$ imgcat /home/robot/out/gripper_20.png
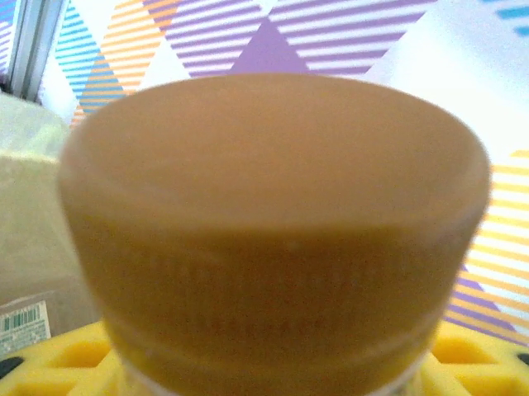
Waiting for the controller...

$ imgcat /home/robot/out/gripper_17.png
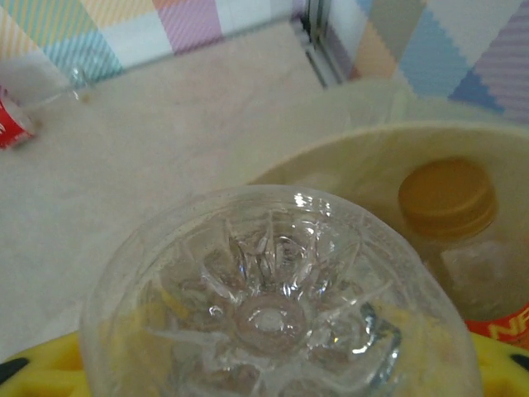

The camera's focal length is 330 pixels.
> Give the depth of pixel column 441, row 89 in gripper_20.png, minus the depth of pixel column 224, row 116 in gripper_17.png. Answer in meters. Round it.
-0.32 m
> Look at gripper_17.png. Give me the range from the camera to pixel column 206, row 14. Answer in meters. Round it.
~0.51 m
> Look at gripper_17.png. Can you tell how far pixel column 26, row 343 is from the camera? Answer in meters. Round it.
~0.41 m
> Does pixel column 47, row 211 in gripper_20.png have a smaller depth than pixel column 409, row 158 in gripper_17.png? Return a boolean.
true
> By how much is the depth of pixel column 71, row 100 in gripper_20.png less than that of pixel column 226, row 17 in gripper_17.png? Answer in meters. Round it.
0.08 m
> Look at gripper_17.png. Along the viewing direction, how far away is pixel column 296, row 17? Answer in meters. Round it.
~0.56 m
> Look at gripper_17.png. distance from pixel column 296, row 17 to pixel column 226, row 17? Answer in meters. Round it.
~0.12 m
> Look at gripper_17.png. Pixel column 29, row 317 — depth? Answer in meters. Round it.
~0.42 m
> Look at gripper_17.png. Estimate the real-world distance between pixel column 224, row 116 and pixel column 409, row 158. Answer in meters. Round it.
~0.38 m
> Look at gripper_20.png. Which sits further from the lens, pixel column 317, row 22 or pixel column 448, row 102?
pixel column 317, row 22
